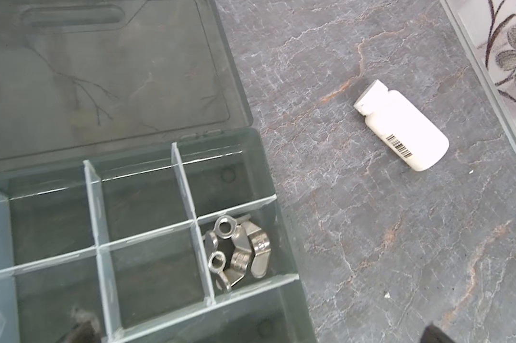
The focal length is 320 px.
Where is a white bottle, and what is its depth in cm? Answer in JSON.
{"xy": [403, 126], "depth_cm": 35.5}
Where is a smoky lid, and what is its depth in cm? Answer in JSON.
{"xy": [55, 72], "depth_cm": 31.2}
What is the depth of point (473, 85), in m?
0.463
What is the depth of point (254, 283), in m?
0.300
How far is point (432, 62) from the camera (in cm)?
45.6
